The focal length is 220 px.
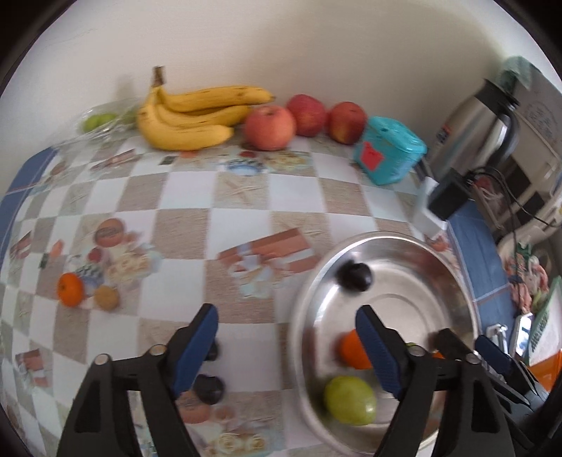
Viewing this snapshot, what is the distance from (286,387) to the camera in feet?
0.517

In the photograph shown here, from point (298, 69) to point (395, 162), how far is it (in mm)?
246

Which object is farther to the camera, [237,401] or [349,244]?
[349,244]

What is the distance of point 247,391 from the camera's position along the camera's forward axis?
0.151 m

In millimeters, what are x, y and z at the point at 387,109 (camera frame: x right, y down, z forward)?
(224, -300, 359)

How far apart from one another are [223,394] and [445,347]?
229mm

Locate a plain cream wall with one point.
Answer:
(281, 42)

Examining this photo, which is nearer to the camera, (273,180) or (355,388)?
(355,388)

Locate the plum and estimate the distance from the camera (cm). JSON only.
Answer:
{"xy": [354, 277], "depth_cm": 20.0}

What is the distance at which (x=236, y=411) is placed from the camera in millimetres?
140

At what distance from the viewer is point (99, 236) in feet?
0.620

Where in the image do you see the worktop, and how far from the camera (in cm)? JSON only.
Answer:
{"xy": [183, 225], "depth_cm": 21.4}

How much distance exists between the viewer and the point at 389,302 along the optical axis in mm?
211

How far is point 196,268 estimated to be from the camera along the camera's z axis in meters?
0.195

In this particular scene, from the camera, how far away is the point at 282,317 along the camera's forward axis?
0.188 meters

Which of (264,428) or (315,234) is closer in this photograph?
(264,428)

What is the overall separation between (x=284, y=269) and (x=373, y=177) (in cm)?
20.4

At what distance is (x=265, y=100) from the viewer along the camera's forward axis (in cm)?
28.4

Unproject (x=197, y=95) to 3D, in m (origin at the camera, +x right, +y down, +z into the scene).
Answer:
(-0.135, -0.237, 0.254)

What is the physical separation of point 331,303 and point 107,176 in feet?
1.151

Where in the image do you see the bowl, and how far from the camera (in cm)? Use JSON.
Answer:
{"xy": [453, 278], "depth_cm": 20.4}
